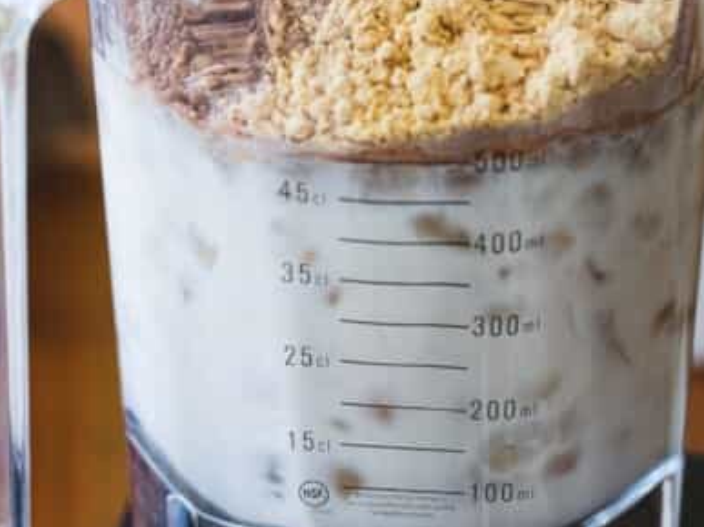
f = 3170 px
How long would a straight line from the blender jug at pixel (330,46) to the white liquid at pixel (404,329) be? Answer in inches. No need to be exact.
2 inches
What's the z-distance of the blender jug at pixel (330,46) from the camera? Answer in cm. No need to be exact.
Approximately 52 centimetres.
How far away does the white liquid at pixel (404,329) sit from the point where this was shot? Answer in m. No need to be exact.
That's 0.53 metres.
